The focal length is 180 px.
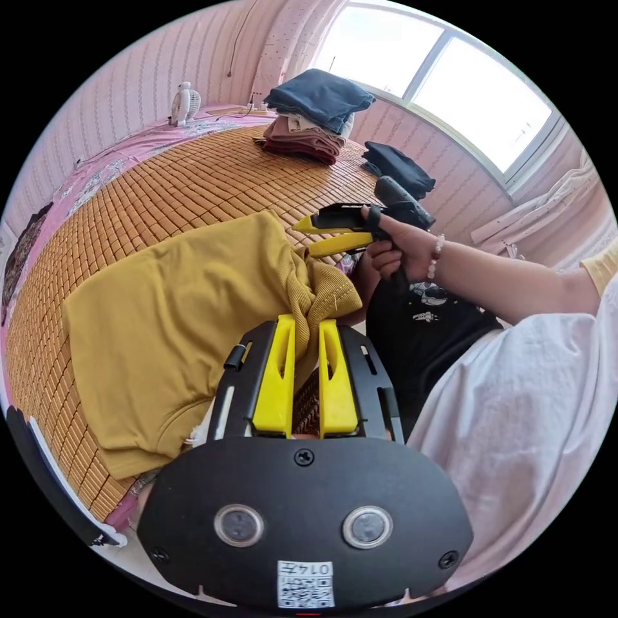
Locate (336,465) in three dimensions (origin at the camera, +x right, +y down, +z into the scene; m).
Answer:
(0.008, 0.045, 0.043)

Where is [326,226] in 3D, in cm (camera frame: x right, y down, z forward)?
(2.0, -10.9, 21.0)

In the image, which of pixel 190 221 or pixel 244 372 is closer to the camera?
pixel 244 372

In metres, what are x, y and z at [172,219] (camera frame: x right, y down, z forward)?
(-0.282, -0.193, 0.274)

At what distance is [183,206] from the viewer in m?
0.30

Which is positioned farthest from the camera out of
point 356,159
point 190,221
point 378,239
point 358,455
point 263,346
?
point 356,159

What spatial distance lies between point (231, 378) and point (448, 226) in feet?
5.75

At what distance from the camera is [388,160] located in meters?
0.50

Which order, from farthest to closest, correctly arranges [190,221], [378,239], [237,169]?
[237,169] > [190,221] > [378,239]

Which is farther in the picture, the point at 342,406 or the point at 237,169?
the point at 237,169

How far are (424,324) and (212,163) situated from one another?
64.6cm

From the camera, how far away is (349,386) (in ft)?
0.25

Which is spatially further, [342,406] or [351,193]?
[351,193]

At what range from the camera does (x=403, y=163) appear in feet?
1.76

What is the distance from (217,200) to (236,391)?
1.346 feet

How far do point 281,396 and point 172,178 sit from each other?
1.957 feet

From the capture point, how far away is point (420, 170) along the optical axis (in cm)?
56.1

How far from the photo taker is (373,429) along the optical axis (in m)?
0.06

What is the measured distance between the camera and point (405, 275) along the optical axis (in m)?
0.22

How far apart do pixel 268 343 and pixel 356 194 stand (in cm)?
53.0

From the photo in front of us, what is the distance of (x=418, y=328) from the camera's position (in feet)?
0.73

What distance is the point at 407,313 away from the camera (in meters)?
0.24

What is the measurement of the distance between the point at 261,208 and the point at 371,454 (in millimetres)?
409
